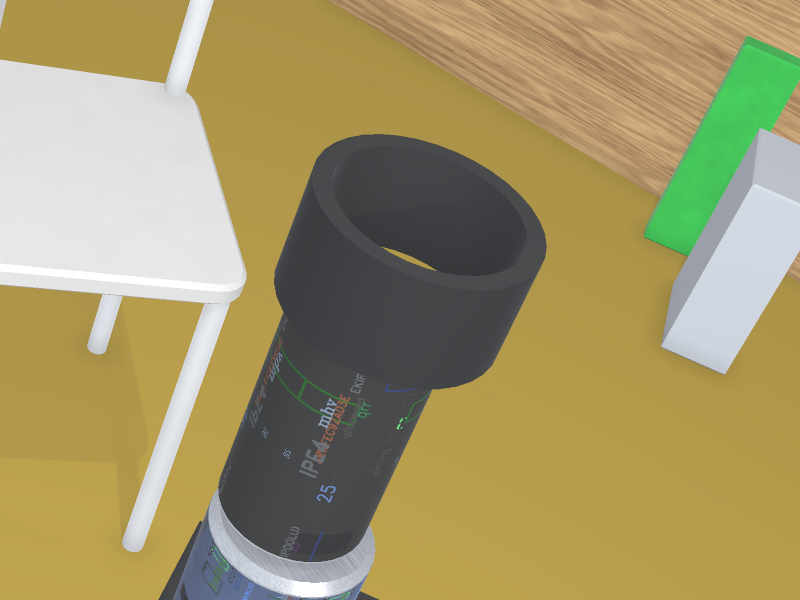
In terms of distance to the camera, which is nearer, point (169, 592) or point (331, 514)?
point (331, 514)

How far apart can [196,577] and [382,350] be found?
171 millimetres

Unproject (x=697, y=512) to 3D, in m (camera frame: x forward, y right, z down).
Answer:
(2.635, 0.469, 0.335)

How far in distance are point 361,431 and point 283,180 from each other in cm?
234.4

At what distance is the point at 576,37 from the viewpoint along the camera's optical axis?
3.312 m

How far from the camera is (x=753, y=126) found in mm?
3052

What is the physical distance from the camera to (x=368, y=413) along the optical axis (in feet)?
2.093

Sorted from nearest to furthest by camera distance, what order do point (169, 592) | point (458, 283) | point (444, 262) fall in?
point (458, 283), point (444, 262), point (169, 592)

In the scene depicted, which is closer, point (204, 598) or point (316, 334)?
point (316, 334)

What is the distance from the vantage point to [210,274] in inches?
75.57

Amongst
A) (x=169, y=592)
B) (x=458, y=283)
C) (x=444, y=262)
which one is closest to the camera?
(x=458, y=283)

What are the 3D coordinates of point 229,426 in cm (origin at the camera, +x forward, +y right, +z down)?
(242.5, -24.7, 18.3)

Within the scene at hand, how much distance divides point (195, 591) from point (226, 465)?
0.192ft

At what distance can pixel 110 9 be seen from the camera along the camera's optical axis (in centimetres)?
321.9

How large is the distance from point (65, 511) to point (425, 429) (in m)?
0.612

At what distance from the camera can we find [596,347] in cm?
289.2

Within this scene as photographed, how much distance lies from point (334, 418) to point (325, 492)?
0.039 m

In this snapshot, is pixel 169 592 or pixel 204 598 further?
pixel 169 592

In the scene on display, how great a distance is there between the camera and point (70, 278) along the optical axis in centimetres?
184.1

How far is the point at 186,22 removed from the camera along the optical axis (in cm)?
212.5

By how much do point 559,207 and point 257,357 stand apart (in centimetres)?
87.3

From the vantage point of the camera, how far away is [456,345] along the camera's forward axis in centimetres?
59.9

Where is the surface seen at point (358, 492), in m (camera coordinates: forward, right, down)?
(0.668, -0.017, 0.077)
